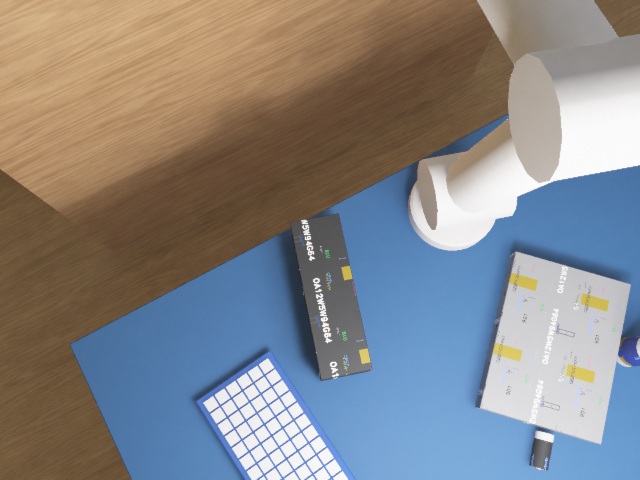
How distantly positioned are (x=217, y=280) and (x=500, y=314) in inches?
16.80

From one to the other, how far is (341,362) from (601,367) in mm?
379

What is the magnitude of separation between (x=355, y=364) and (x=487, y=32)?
3.830ft

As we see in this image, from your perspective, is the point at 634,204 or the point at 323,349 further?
the point at 634,204

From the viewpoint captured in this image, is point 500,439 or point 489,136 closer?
point 489,136

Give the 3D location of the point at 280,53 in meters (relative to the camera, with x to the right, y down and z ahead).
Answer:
(-0.077, -0.363, 1.277)

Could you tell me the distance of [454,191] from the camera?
84.7 cm

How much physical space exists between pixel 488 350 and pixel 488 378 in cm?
5.1

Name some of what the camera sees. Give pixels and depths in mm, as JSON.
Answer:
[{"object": "battery", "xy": [541, 450], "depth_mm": 925}]

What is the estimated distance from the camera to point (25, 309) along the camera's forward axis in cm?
182.1

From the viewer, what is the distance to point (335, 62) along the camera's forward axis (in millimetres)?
1435

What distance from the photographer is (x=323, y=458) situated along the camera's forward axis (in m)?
0.927

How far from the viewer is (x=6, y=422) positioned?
68.92 inches

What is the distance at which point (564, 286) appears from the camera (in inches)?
38.32

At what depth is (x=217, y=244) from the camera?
1.870m

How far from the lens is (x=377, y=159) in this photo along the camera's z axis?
193.5cm

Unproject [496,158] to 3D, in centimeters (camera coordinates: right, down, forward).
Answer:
(17.8, -8.2, 66.3)

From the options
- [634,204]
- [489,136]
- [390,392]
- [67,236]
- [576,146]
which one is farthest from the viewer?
[67,236]
